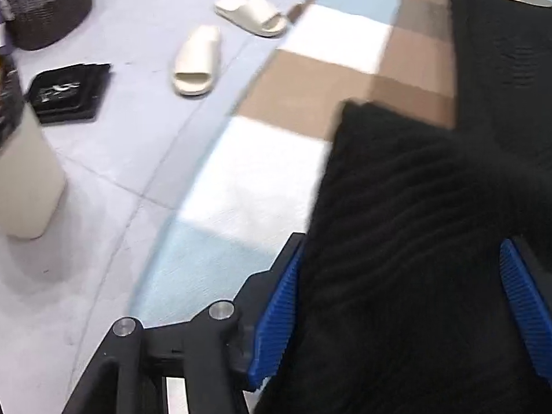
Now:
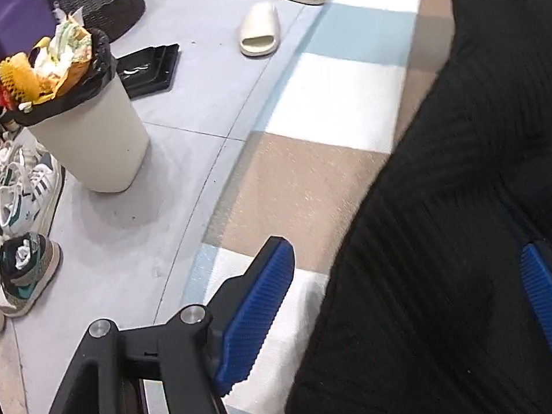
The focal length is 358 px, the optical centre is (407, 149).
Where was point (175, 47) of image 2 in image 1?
[106, 68]
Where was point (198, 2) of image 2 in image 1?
[145, 12]
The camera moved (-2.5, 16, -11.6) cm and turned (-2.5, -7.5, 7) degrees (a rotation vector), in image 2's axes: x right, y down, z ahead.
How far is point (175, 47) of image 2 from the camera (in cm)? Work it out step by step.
In image 1: (106, 68)
Lens distortion: too large to triangulate
Estimated depth ≈ 92.6 cm
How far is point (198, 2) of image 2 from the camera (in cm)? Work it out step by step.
In image 1: (145, 12)
Lens distortion: too large to triangulate
Estimated depth ≈ 114.3 cm
